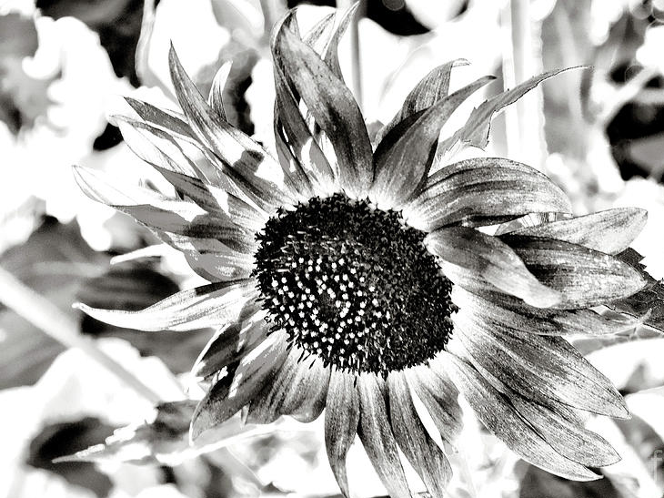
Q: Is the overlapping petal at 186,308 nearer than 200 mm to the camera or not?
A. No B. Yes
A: A.
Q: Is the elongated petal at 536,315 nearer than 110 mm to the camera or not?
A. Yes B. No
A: B.
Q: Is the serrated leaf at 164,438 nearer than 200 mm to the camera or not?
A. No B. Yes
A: A.
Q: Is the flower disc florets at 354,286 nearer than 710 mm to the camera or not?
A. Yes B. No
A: A.
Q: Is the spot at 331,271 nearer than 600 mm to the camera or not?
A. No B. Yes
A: B.
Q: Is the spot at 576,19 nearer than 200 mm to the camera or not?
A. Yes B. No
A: B.
